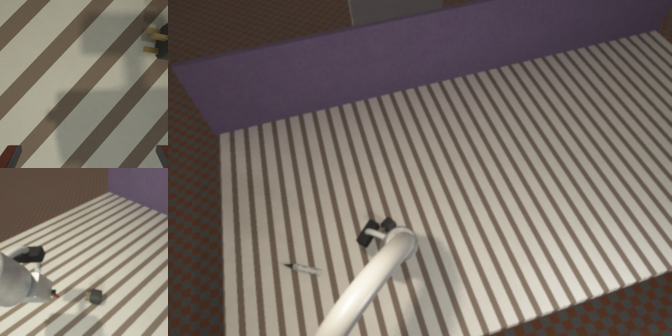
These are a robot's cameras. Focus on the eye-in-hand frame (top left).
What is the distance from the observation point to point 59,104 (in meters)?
0.220

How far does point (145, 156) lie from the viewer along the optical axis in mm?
233

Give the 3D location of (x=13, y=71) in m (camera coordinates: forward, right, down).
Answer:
(0.214, -0.077, -0.013)

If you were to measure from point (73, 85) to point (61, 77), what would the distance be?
0.65 inches

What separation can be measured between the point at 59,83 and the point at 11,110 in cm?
6.0

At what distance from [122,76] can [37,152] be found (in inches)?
5.10

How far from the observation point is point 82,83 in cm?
22.4

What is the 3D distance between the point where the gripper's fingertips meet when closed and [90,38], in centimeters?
15.4

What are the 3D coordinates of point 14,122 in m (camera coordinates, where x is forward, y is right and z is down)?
(0.214, -0.076, 0.042)

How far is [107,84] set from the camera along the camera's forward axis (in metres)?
0.228

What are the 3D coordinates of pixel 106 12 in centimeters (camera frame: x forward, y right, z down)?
(22.9, 2.6, -8.3)

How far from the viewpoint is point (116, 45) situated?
0.754 ft

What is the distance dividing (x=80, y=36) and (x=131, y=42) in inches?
2.39

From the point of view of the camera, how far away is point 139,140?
0.761ft

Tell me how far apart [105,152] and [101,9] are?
0.166 meters

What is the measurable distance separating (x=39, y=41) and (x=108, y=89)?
3.75 inches

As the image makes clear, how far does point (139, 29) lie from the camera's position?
0.234 m

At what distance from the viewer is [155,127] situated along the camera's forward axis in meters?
0.235

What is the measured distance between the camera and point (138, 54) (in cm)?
23.3
